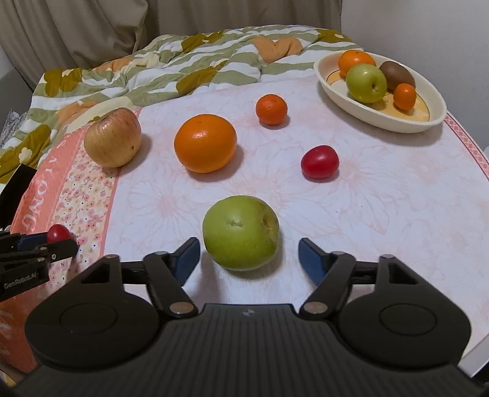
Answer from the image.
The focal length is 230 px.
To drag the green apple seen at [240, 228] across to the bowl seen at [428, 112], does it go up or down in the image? Up
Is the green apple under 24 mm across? No
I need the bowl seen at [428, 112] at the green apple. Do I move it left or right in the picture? Left
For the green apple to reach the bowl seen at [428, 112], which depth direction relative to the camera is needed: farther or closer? Farther
